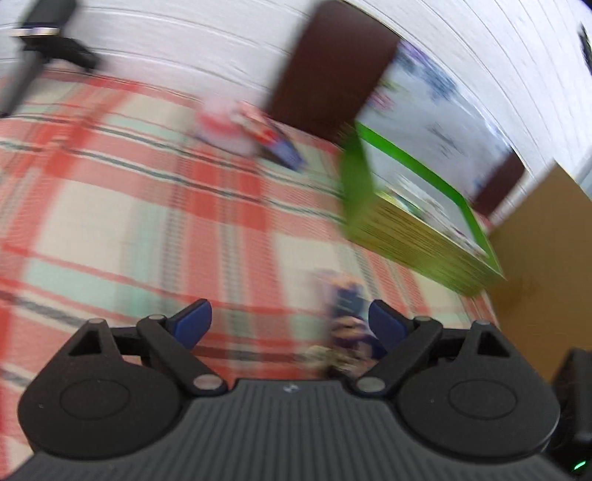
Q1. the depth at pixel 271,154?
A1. 326 millimetres.

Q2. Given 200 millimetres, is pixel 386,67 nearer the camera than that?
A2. No.

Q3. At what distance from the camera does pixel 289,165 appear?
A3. 339 millimetres.

